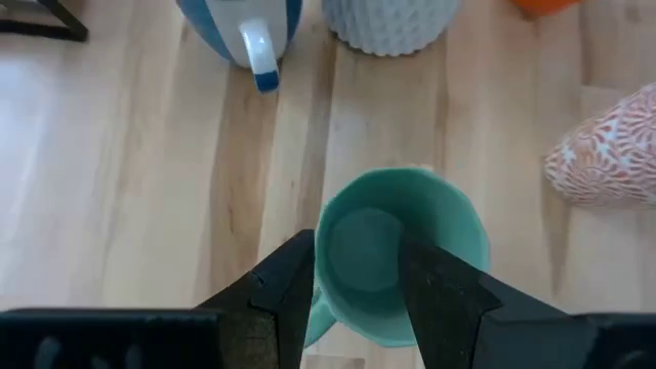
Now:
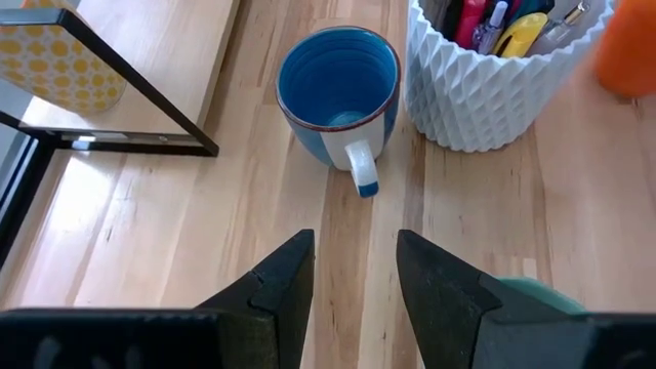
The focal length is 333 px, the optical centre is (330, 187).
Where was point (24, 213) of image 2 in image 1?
out of view
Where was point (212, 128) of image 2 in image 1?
[79, 4]
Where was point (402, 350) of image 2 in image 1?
hidden
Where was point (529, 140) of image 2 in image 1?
[439, 50]
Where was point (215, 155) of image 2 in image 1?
[84, 40]
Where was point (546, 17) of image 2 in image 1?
out of view
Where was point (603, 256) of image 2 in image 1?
[489, 164]
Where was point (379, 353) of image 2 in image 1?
hidden
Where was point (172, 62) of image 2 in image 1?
out of view
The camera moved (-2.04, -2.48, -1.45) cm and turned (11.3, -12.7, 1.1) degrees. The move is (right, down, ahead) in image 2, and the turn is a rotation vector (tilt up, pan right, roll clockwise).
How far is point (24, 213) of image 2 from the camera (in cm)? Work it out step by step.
In image 1: out of view, so can't triangulate
Depth ≈ 34.6 cm
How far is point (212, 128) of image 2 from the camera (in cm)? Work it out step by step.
In image 1: (79, 4)
Lens distortion: small
Corrected for the turn = (79, 4) rotated by (-11.3, 12.7, -1.1) degrees = (191, 101)
Disparity in y = 101 − 128 = -27 px
Pixels from centre = 101 − 187 = -86 px
Depth = (focal length × move down − pixels from centre × move ahead) ÷ disparity = (333 × (-2.48) − (-86) × (-1.45)) ÷ (-27) = (-825.84 − 124.7) ÷ (-27) = -950.54 ÷ (-27) = 35.2 cm
